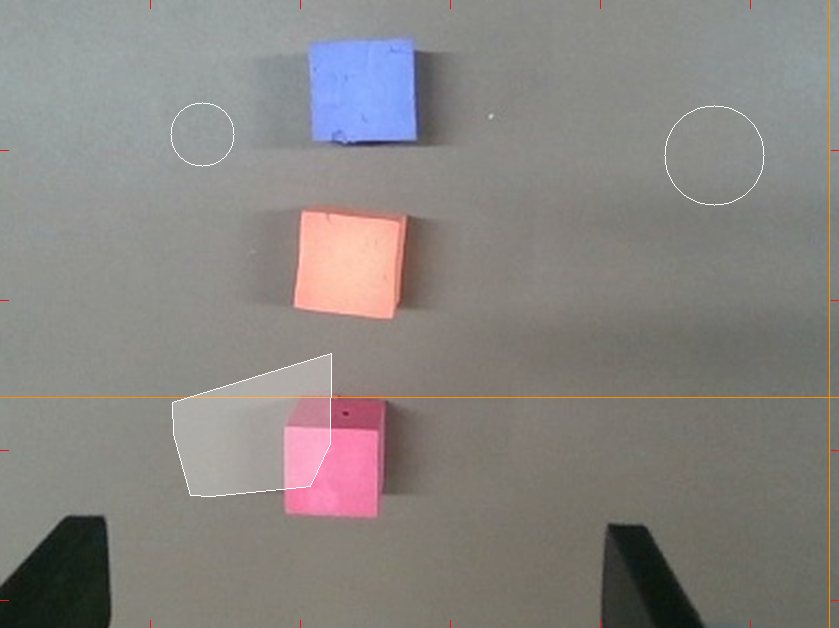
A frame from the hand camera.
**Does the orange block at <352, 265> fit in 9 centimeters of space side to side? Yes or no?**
Yes.

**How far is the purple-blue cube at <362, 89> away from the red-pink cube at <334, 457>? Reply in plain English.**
The straight-line distance between the purple-blue cube at <362, 89> and the red-pink cube at <334, 457> is 23 centimeters.

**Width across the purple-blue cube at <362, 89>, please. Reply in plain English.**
The purple-blue cube at <362, 89> has a width of 6 centimeters.

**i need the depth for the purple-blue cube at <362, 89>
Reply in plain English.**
The purple-blue cube at <362, 89> has a depth from the camera of 50 centimeters.

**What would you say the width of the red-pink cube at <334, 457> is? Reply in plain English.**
The true width of the red-pink cube at <334, 457> is 6 centimeters.

